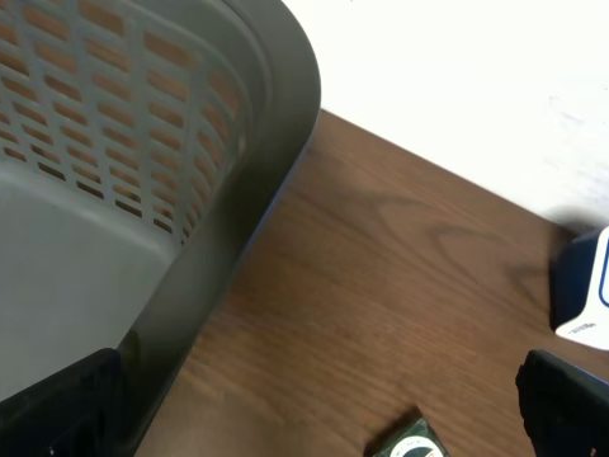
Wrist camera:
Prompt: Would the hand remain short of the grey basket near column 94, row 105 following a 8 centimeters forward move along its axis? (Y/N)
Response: Y

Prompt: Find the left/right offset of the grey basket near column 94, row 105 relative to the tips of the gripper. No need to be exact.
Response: 14 centimeters to the left

